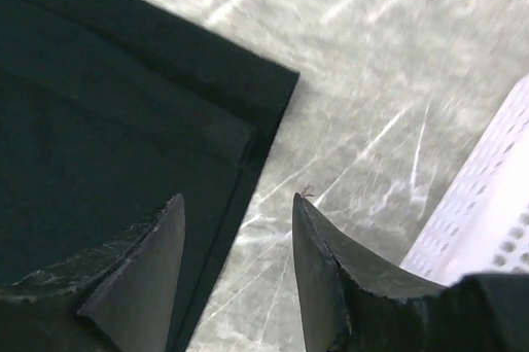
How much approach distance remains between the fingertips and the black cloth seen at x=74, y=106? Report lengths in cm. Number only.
8.3
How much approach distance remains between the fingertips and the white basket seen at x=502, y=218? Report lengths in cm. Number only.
4.1
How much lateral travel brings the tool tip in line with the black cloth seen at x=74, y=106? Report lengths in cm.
9.4 left
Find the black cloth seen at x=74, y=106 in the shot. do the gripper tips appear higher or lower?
lower
